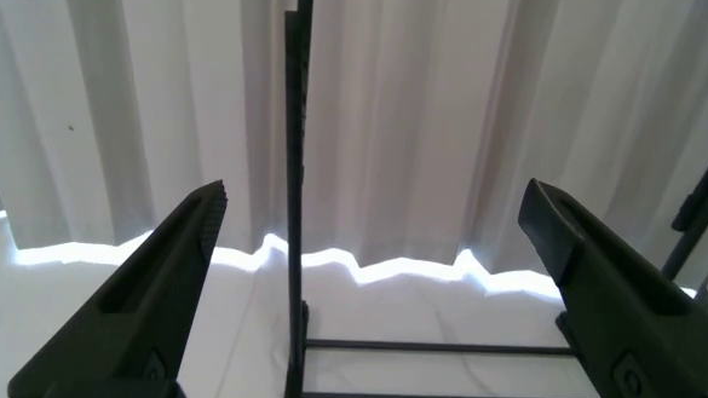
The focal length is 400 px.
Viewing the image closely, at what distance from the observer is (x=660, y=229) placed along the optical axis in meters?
1.092

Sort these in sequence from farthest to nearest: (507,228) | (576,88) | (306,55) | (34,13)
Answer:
(507,228) → (576,88) → (34,13) → (306,55)

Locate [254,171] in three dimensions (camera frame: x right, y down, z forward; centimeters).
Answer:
(-25.6, -7.1, 101.0)

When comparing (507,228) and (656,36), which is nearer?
(656,36)

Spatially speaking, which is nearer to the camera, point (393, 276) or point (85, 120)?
point (85, 120)

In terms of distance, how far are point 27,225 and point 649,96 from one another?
5.038 feet

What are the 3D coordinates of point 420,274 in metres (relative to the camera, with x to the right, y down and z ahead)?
(0.194, 0.221, 1.162)

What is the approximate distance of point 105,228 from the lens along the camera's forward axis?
1.017 m

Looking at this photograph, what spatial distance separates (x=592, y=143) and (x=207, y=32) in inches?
36.74

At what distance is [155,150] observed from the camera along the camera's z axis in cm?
94.8

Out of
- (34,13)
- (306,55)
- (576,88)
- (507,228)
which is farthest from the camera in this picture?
(507,228)

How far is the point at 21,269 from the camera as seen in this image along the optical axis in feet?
3.257

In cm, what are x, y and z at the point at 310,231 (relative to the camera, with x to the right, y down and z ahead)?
(-12.2, 9.1, 109.5)

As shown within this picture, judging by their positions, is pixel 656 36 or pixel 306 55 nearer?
pixel 306 55

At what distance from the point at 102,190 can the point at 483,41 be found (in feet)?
3.210

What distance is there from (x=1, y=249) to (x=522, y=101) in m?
1.386

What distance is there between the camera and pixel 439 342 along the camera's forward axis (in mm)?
990

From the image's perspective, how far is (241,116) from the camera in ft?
3.056

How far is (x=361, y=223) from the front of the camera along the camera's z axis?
1.061 meters

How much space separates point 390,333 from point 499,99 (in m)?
0.629

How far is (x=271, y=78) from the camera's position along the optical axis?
916mm

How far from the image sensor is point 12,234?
0.977 m

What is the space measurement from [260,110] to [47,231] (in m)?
0.640
